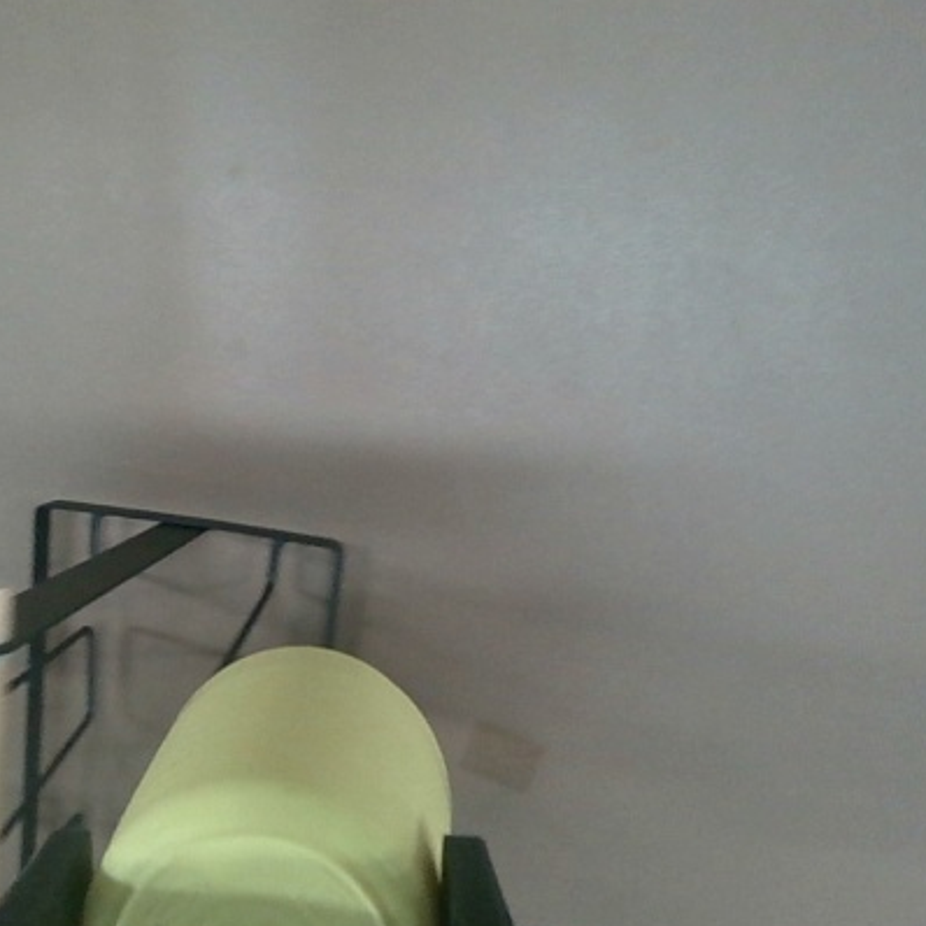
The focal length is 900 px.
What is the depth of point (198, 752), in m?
0.155
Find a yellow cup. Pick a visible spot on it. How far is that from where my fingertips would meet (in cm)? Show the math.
Where the fingertips would meet: at (272, 878), depth ≈ 16.4 cm
Yellow cup: at (291, 771), depth ≈ 14.2 cm
Forward = object depth - fingertip depth = 14.2 - 16.4 = -2.2 cm
Right of the fingertips ≈ 0.5 cm
Down from the fingertips ≈ -2.5 cm
Distance = √(forward² + right² + down²) = √((-2.2)² + 0.5² + (-2.5)²) = 3.4 cm
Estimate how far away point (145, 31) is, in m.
0.343
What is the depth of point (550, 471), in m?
0.351
